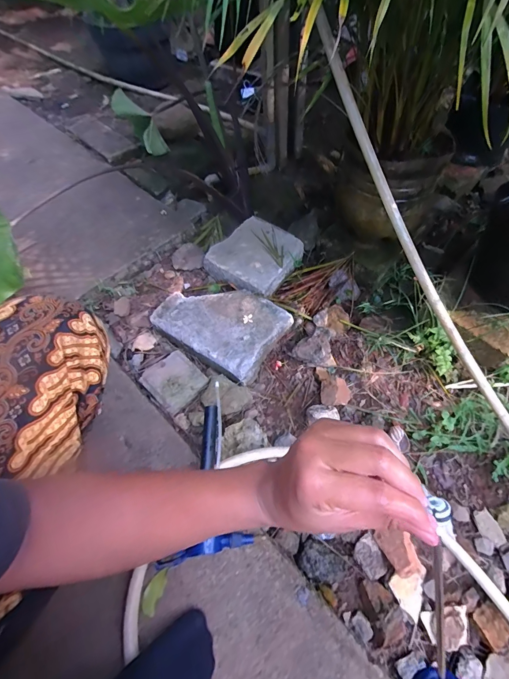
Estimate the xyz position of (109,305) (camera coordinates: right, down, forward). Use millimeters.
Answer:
(-359, -92, 847)

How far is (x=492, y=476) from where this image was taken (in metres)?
0.596

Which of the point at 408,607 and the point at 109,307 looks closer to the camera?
the point at 408,607

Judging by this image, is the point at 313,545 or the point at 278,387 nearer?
the point at 313,545

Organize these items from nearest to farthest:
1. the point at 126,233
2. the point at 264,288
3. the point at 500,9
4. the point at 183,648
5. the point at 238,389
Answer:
the point at 500,9, the point at 183,648, the point at 238,389, the point at 264,288, the point at 126,233

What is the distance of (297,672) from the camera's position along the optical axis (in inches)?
18.55

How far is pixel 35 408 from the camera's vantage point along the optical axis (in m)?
0.368

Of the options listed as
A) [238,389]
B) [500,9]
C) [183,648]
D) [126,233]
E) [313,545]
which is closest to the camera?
[500,9]

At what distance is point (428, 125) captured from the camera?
64.2cm

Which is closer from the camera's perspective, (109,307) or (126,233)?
(109,307)

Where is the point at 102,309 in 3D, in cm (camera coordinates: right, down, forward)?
(-37.3, -8.3, 84.5)

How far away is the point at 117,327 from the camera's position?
81.0cm

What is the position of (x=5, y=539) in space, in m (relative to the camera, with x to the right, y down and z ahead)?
(-0.194, 0.154, 0.293)

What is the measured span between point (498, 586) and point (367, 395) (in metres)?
0.353

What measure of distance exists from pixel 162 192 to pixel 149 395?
718 mm

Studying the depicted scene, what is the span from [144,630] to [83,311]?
17.56 inches

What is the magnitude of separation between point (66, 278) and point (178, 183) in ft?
1.513

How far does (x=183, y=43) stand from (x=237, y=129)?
4.383ft

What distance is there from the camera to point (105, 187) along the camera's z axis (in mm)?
1022

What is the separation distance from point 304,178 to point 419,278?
2.259ft

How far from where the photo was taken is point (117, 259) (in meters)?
0.899

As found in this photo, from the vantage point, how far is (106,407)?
68.3 centimetres

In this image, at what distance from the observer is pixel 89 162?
3.770ft
